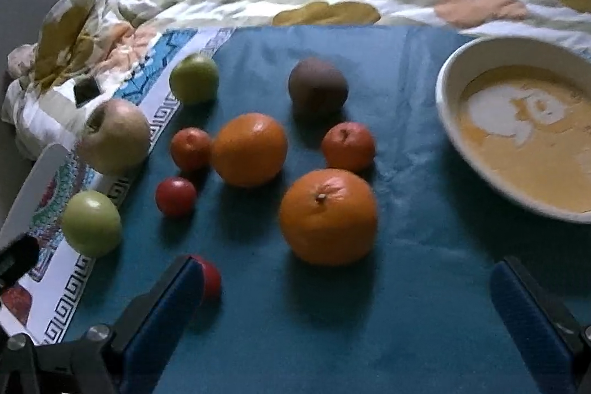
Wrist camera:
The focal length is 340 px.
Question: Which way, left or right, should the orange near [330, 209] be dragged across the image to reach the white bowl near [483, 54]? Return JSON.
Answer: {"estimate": "right"}

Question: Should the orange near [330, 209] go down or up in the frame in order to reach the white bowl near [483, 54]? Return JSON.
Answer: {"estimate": "up"}

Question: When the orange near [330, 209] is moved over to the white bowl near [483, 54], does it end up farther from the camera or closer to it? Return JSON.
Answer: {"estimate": "farther"}

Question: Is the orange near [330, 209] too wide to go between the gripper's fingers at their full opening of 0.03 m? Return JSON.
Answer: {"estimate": true}

